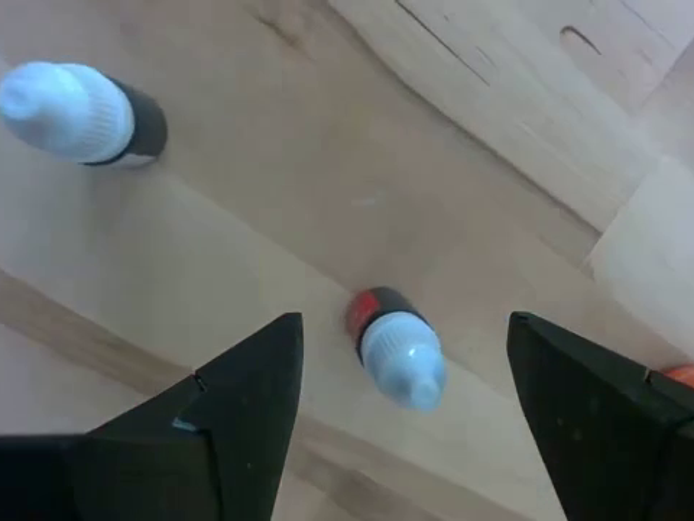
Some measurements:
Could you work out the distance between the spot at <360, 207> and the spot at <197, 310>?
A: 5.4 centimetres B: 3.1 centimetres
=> A
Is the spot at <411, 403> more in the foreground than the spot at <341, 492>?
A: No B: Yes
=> B
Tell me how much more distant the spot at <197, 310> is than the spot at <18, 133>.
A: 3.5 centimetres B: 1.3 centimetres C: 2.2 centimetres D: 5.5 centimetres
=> D
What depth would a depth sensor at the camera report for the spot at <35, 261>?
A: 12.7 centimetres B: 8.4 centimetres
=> A
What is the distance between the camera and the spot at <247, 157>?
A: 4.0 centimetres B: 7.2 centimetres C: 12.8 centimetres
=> C
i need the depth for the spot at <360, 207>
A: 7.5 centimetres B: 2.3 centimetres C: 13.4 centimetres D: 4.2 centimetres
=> C
